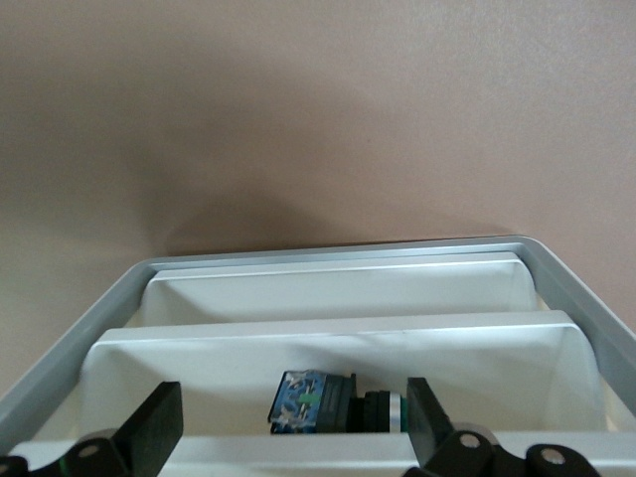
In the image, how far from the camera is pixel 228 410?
0.746 feet

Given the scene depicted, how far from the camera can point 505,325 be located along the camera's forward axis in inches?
7.25

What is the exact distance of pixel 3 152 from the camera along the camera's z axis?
0.263 metres

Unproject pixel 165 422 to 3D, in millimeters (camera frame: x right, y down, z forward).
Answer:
(-55, 63, 134)

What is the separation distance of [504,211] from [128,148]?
25.1 cm

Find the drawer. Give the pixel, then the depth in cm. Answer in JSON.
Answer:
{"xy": [328, 338], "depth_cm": 19.7}

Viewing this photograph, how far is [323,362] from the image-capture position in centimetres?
20.6

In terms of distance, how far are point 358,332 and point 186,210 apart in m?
0.154

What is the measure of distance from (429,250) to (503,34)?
130 mm

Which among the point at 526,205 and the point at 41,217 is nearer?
the point at 526,205

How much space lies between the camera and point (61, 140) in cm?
25.5

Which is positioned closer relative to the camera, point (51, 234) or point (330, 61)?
point (330, 61)

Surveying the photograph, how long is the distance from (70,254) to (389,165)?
9.97 inches

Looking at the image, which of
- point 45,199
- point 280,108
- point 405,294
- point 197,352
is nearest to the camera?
point 197,352

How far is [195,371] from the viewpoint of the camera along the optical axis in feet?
0.708

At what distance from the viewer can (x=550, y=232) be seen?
10.03 inches

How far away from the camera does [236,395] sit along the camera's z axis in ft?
0.727

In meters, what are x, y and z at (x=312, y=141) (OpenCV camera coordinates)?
(-0.005, -0.063, 0.241)
